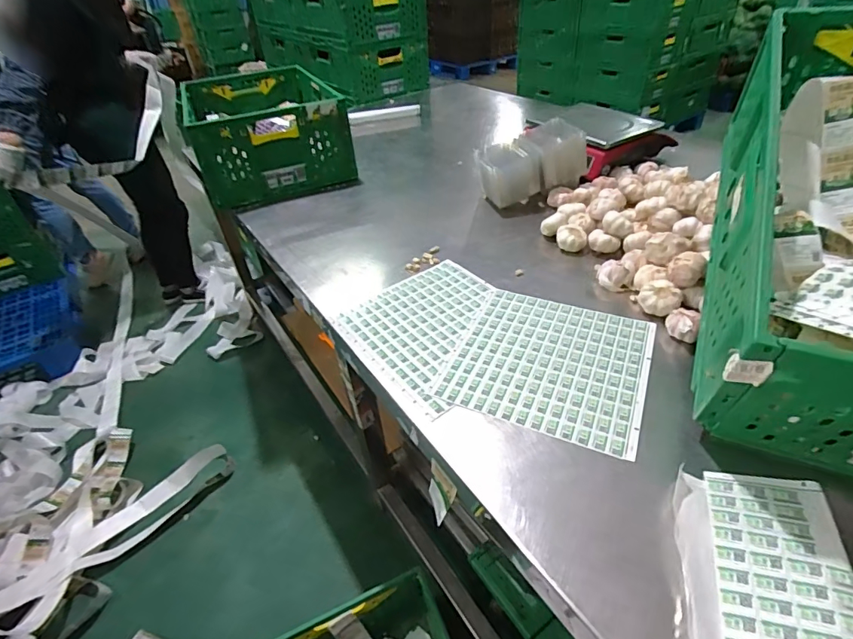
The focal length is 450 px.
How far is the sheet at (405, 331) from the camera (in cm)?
75.5
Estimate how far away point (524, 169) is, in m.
1.021
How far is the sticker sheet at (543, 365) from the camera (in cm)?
67.8
